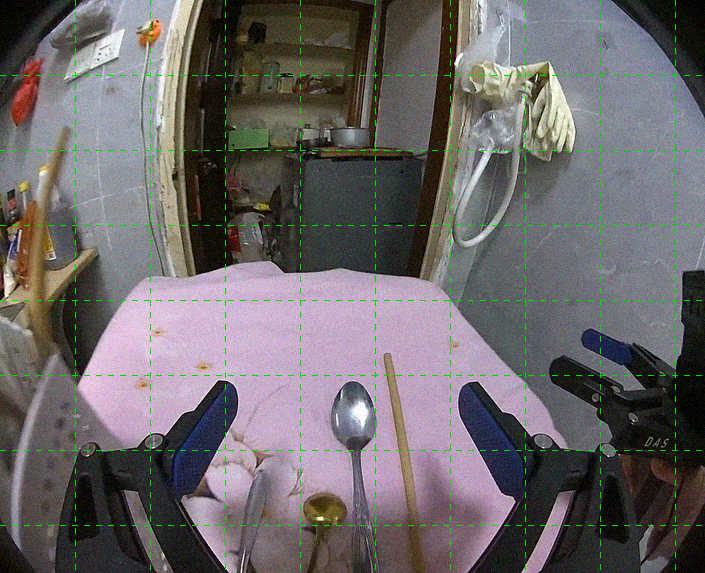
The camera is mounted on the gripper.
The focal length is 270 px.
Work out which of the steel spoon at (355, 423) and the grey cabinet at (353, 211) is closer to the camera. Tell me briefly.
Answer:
The steel spoon, by the look of it.
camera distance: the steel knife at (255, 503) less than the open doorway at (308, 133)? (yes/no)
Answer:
Yes.
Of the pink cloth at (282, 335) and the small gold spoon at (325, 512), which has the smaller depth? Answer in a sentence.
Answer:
Pretty sure it's the small gold spoon.
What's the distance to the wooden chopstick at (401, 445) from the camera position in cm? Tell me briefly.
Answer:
19.2 cm or so.
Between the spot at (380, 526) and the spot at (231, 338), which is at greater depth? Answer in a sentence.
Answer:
The spot at (231, 338) is the farther one.
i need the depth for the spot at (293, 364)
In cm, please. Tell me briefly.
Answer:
24.8 cm, roughly.
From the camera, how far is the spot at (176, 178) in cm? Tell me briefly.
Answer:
Maybe 46.2 cm.
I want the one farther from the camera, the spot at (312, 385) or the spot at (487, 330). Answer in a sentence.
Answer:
The spot at (487, 330) sits farther back.
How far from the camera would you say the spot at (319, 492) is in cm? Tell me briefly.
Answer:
Approximately 15.5 cm.
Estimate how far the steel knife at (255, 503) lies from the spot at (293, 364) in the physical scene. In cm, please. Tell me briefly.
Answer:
Straight line: 13.3 cm.
